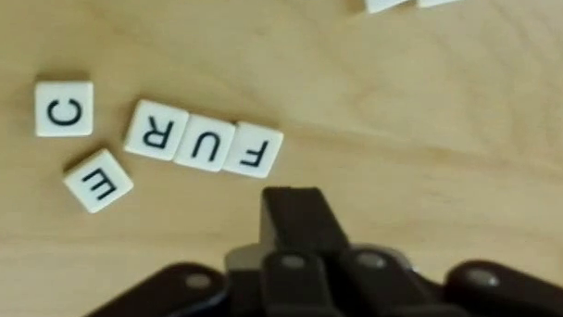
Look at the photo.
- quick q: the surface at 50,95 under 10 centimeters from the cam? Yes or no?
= no
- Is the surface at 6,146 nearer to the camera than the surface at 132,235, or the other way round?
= surface at 6,146
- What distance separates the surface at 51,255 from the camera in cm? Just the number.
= 24.2
